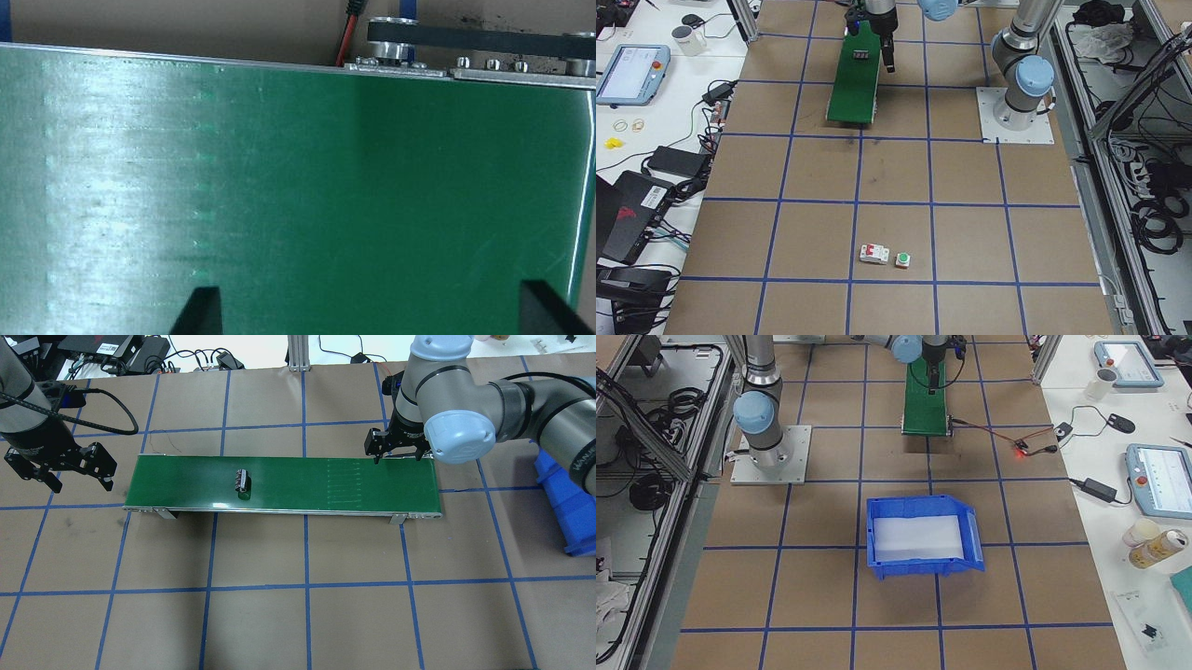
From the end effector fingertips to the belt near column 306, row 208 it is 9 cm.
